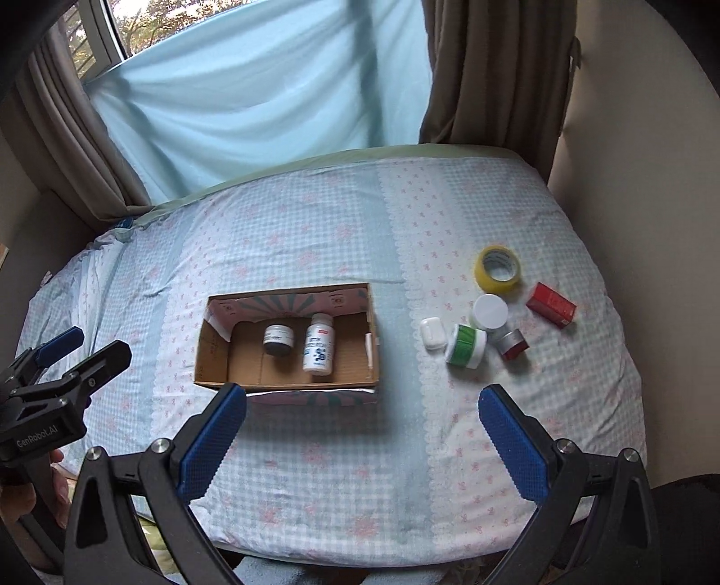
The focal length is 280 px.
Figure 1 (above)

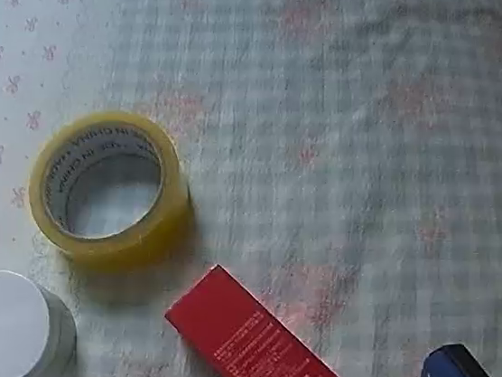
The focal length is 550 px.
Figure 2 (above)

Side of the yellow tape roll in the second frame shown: left.
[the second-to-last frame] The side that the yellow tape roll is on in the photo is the right.
